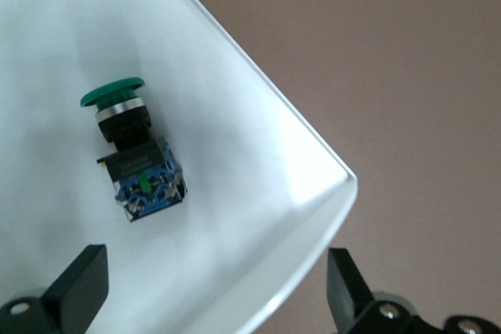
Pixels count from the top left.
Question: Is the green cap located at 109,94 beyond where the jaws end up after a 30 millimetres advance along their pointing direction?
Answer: yes

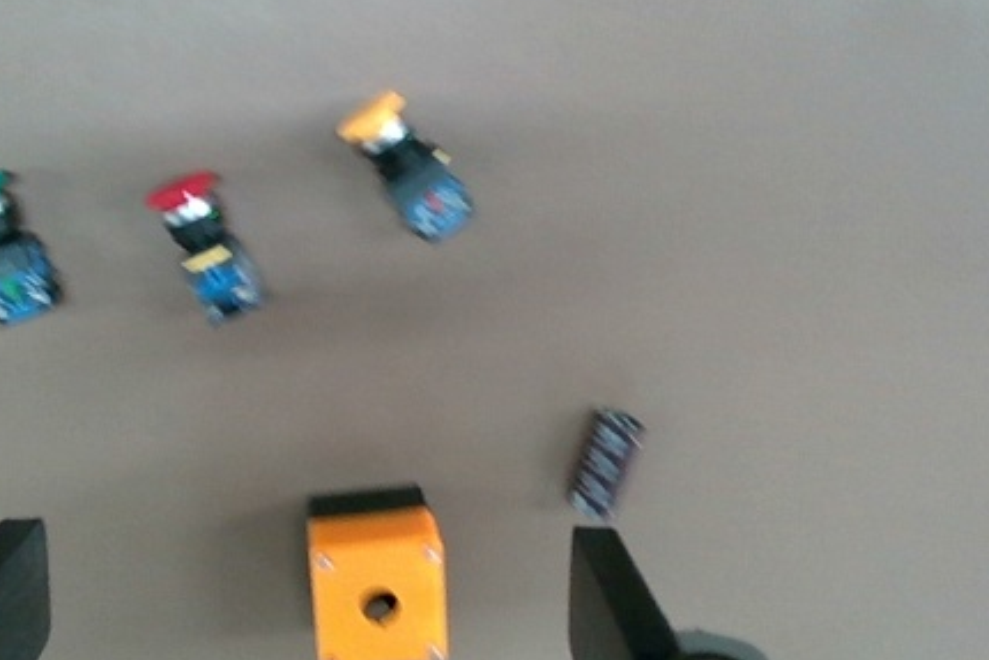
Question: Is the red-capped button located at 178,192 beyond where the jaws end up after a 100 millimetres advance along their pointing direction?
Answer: yes

